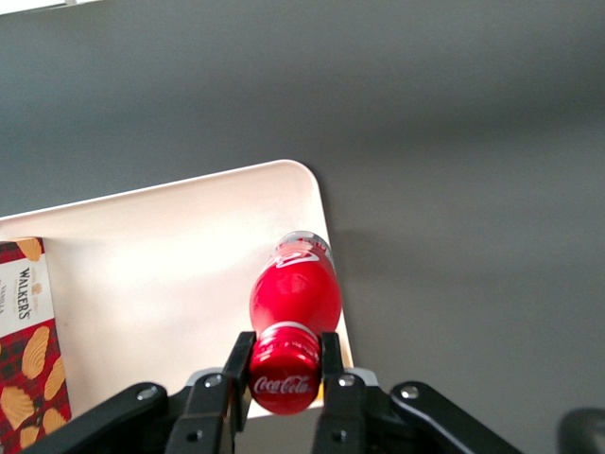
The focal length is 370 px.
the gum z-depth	Not in frame
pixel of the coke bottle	(294,303)
